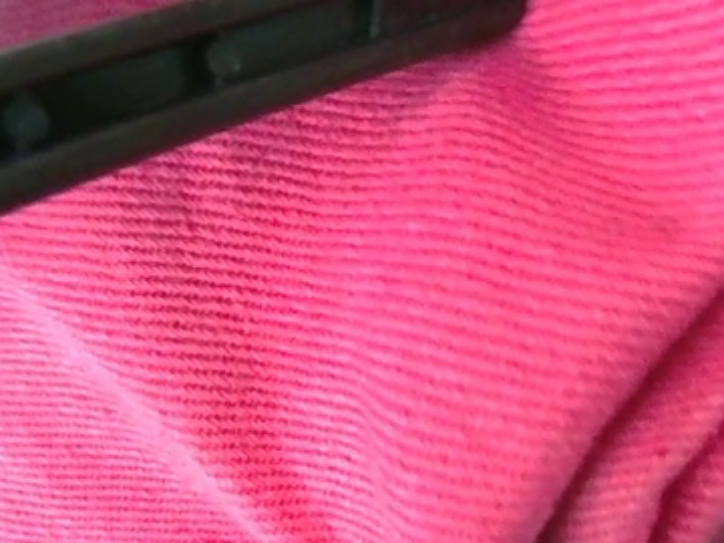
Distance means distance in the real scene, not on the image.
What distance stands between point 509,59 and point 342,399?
3.7 centimetres

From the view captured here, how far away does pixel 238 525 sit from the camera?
0.319 ft

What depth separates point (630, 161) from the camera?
0.068m

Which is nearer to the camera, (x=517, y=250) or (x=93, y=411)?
(x=517, y=250)

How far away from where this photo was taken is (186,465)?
0.302 ft

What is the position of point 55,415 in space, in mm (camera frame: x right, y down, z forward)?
(-38, 18, 99)

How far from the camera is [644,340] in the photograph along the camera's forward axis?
64 mm

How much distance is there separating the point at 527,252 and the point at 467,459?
1.9 cm

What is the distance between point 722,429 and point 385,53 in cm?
4.4

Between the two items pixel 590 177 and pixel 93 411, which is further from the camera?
pixel 93 411

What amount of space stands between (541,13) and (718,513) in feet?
0.161

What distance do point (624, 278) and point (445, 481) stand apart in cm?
2.4

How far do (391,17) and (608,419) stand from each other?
0.128 ft

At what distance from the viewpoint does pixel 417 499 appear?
0.070 metres

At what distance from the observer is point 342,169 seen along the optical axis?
0.267 feet

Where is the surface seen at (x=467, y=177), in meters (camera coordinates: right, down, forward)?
(0.010, -0.008, 0.072)

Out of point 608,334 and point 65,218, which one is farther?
point 65,218

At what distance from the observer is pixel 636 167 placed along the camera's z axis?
6.8 cm

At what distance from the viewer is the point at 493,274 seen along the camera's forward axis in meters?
0.069

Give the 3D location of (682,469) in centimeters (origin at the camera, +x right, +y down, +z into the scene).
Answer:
(3.0, 1.8, 6.9)

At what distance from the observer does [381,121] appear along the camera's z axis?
0.262ft
